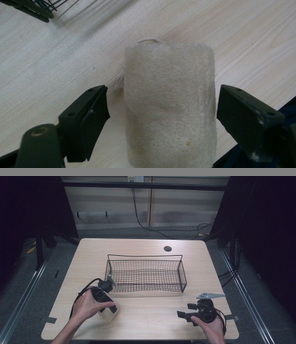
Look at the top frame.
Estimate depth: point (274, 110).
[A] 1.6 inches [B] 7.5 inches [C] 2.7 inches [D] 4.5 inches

C

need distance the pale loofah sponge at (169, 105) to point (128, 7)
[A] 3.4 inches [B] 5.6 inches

A

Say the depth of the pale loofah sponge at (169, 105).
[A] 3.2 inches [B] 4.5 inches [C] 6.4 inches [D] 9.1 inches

A

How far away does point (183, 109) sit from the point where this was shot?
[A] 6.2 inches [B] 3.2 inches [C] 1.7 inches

B

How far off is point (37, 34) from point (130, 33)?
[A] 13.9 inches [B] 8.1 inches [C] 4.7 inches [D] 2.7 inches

D

